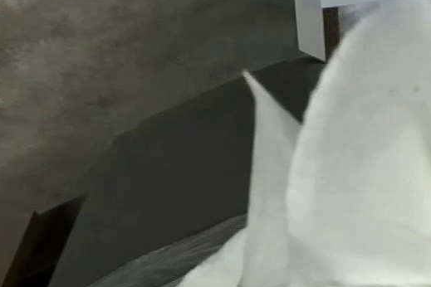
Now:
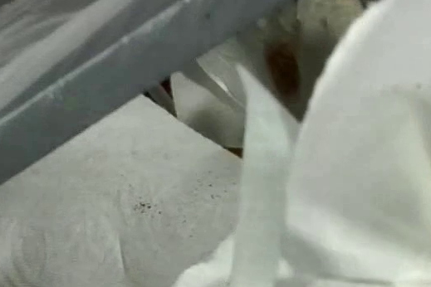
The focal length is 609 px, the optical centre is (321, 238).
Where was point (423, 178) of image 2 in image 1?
moved
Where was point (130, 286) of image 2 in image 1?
out of view
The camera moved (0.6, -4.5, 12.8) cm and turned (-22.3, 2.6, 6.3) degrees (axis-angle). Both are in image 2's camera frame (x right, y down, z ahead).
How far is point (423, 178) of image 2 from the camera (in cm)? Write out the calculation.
Same point in image 1: it moved, so can't triangulate
Depth by eye ≈ 14.2 cm
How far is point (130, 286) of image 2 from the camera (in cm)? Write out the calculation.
Same point in image 1: out of view, so can't triangulate
Depth by eye ≈ 32.9 cm
